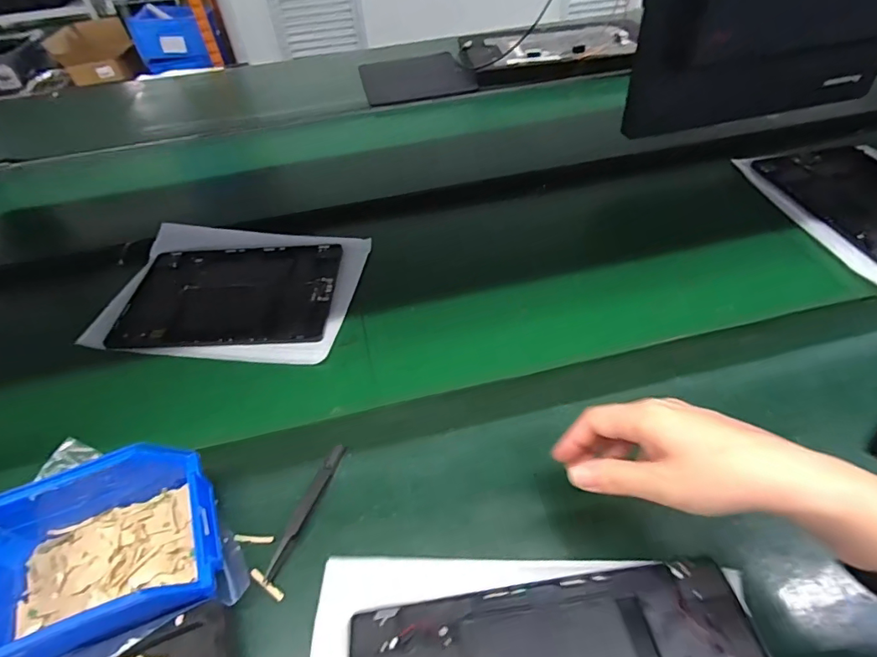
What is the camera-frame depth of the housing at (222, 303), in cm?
55.6
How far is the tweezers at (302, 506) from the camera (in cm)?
36.5
